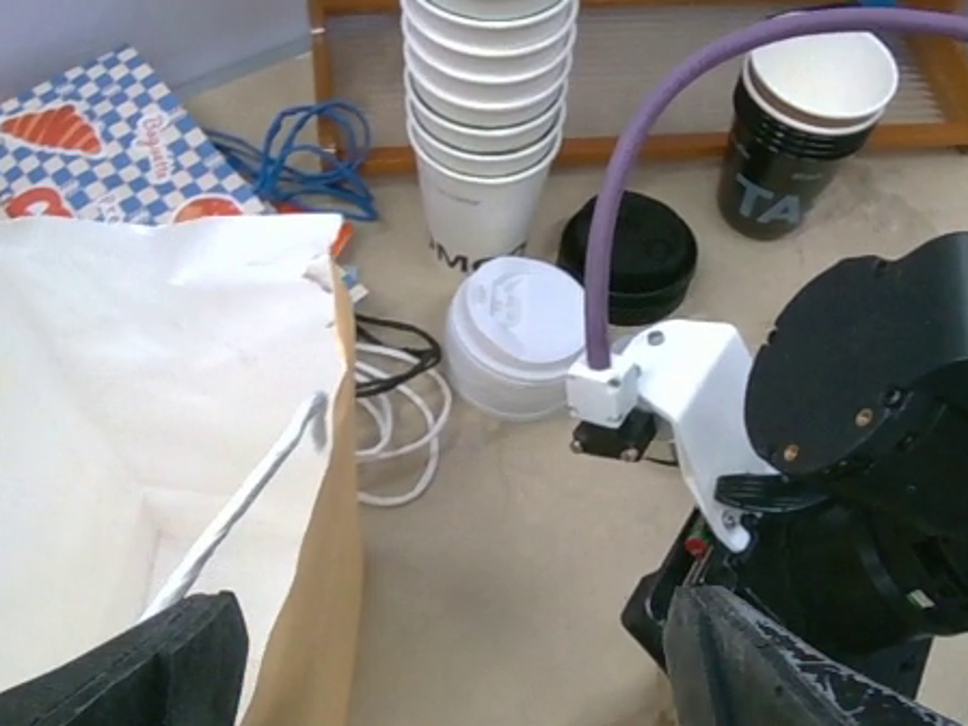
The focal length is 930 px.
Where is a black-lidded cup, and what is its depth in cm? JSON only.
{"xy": [634, 258], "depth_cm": 58.3}
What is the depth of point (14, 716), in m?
0.09
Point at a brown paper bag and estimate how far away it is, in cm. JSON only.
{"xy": [55, 441], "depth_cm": 34.7}
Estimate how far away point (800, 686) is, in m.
0.10
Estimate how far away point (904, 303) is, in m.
0.20
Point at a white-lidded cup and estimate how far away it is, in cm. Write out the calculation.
Location: (513, 333)
Opposite edges: (513, 258), (513, 420)
Span in pixels = 420 − 258 = 162 px
True span ≈ 9.7 cm
Depth = focal length × true span ÷ span in pixels = 930 × 9.7 ÷ 162 = 55.7 cm
